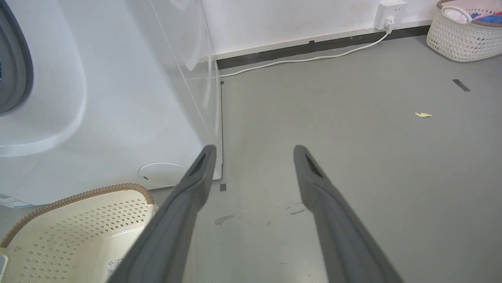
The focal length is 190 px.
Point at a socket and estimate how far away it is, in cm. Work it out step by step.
Pixel: (389, 12)
Opposite edges: (376, 11), (402, 18)
Size in pixels = √((402 − 376)² + (18 − 11)²) = 27 px
Actual size ≈ 10.2 cm
Depth = focal length × actual size / size in pixels = 190 × 10.2 / 27 = 71.8 cm
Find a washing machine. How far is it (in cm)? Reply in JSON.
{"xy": [110, 95], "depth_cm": 25.3}
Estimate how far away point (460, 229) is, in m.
0.367
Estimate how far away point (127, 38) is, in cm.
20.1
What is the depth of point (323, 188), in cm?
8.1
